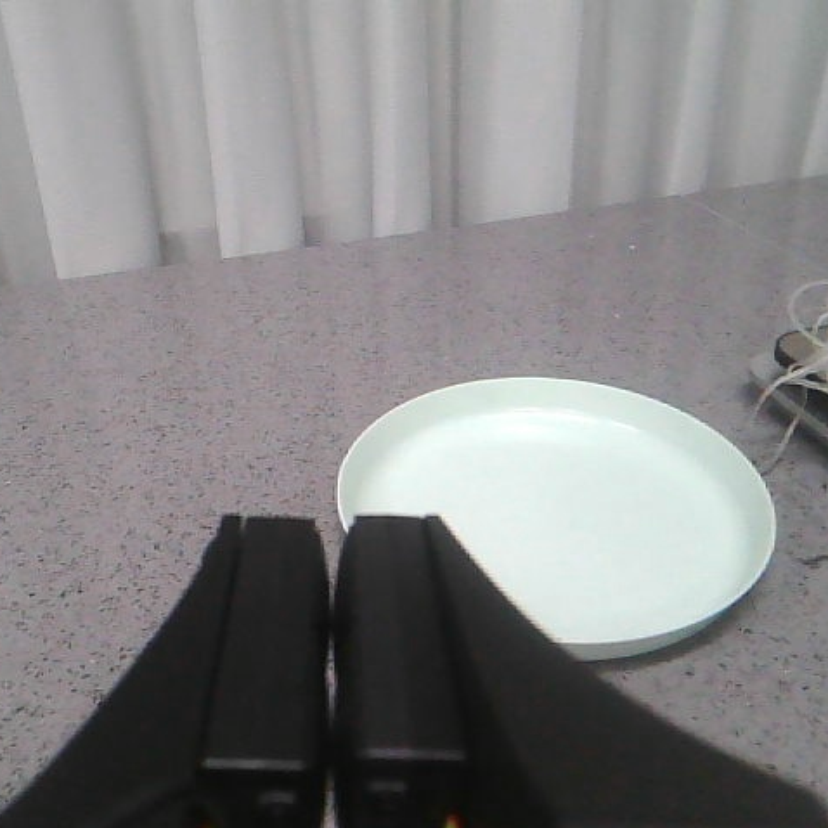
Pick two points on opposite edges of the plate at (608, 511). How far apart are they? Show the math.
Actual size ≈ 17.9 cm
Opposite edges: (402, 406), (740, 596)
Size in pixels = √((740 − 402)² + (596 − 406)²) = 388 px
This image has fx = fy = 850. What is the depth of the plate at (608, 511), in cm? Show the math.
Distance from the camera = focal length × actual size ÷ size in pixels = 850 × 17.9 ÷ 388 = 39.2 cm
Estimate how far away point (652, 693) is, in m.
0.301
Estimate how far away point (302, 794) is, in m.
0.073
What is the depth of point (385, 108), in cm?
66.6
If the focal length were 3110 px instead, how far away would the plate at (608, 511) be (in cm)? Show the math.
Distance from the camera = focal length × actual size ÷ size in pixels = 3110 × 17.9 ÷ 388 = 143.5 cm
